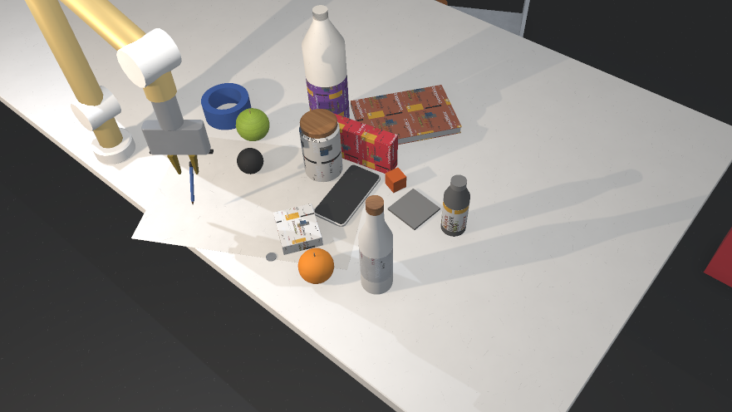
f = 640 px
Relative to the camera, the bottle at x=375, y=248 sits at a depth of 3.6 ft.
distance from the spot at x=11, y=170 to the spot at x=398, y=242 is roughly 6.0 ft
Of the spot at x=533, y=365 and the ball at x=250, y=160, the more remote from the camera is the ball at x=250, y=160.
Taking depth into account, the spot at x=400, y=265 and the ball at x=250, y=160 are 1.3 ft apart.
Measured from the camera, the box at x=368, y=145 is 4.4 ft away.
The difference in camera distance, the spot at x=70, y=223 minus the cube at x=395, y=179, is 3.0 ft.
